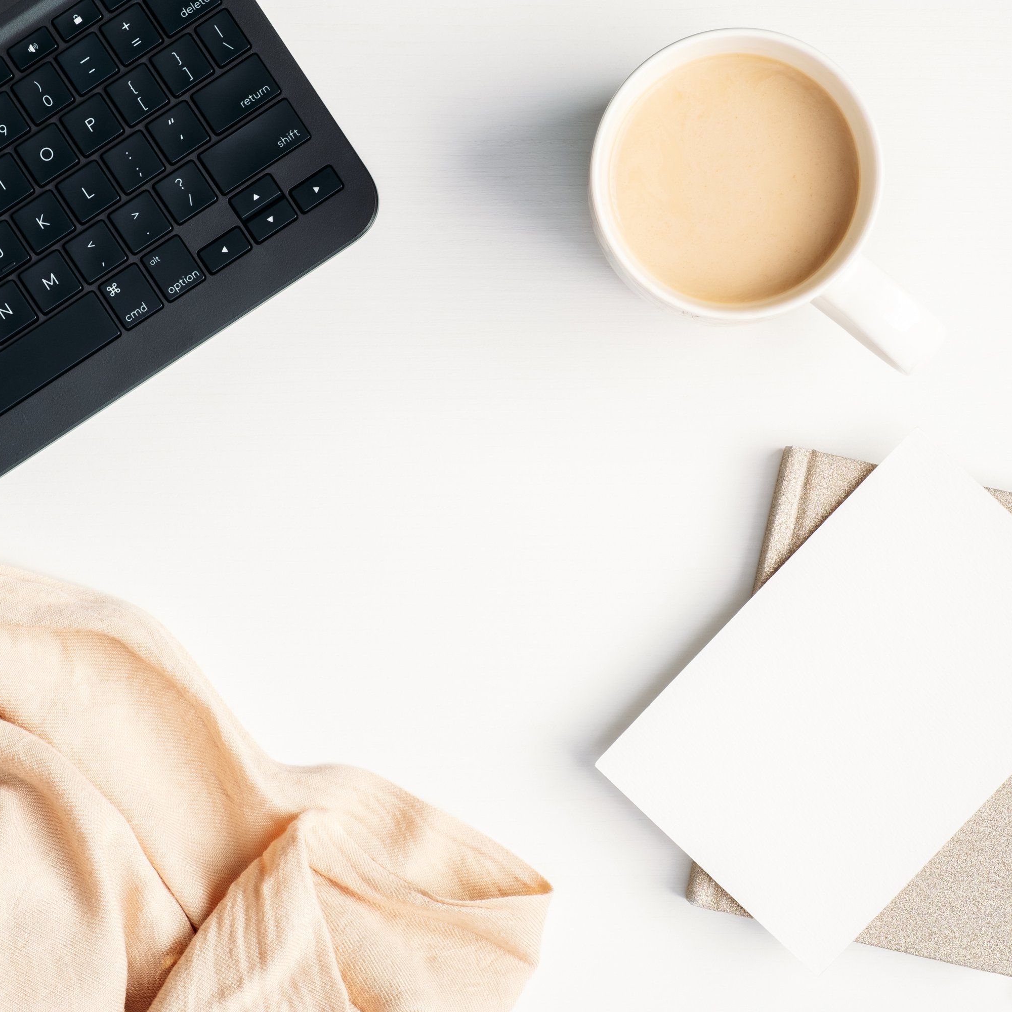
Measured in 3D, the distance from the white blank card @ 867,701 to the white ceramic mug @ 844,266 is 14.5 centimetres.
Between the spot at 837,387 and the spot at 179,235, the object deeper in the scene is the spot at 837,387.
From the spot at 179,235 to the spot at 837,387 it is 21.7 centimetres.
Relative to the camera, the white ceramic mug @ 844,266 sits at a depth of 36.1 centimetres.
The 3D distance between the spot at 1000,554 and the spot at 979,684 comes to 4.3 centimetres.
